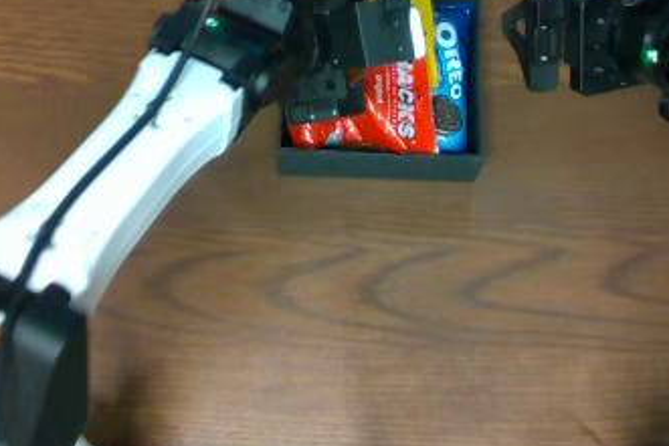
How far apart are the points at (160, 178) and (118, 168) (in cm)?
2.6
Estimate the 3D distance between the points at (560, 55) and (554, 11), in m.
0.030
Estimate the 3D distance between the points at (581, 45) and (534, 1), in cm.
4.1
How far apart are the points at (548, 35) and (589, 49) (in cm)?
2.7
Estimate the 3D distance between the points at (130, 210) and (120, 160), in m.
0.030
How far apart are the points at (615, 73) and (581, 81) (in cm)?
2.5
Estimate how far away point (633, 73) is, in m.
0.584
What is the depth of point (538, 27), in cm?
58.9
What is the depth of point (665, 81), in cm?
55.5
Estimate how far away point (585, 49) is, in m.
0.582
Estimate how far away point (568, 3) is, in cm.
58.9
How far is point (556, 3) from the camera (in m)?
0.588
